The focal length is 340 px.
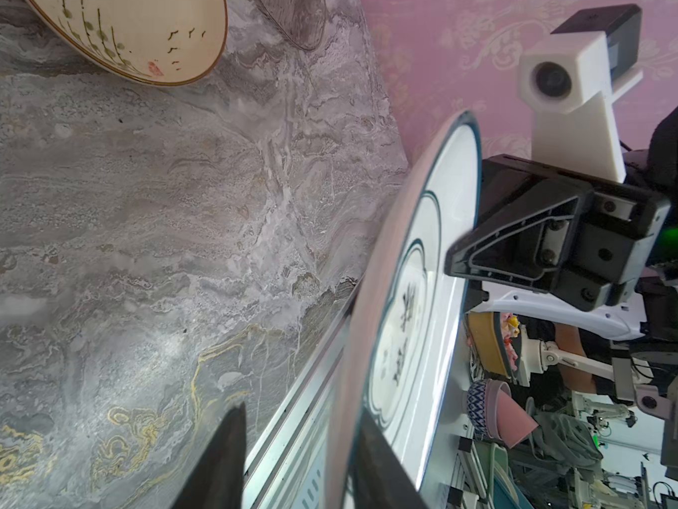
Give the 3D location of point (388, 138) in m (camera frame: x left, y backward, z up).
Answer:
(-0.092, -0.648, 0.209)

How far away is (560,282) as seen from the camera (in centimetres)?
22.7

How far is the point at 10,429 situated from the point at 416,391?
0.24 m

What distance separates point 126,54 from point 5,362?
221 mm

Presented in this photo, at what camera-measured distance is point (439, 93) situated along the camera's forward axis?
684 mm

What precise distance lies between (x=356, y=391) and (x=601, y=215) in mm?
205

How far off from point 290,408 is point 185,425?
0.432ft

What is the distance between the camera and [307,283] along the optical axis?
42.3 centimetres

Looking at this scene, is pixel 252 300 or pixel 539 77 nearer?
pixel 539 77

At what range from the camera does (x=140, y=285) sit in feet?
0.83

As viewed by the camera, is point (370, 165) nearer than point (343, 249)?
No

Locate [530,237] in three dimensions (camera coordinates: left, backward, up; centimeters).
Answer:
(-11.4, -22.0, 1.1)

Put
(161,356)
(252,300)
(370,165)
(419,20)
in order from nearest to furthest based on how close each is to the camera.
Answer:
(161,356) < (252,300) < (370,165) < (419,20)

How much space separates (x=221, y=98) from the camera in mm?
327

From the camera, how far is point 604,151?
8.08 inches

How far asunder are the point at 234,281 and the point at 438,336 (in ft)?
0.66

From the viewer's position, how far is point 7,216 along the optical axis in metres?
0.18

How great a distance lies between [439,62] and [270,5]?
38.4 centimetres

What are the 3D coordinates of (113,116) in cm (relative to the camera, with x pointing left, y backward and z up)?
(17.8, -23.8, 10.1)

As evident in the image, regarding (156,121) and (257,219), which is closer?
(156,121)

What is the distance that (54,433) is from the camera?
0.20 m

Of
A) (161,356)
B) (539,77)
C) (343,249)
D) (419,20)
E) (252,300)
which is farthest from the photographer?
(419,20)

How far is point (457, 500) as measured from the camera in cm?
74.2
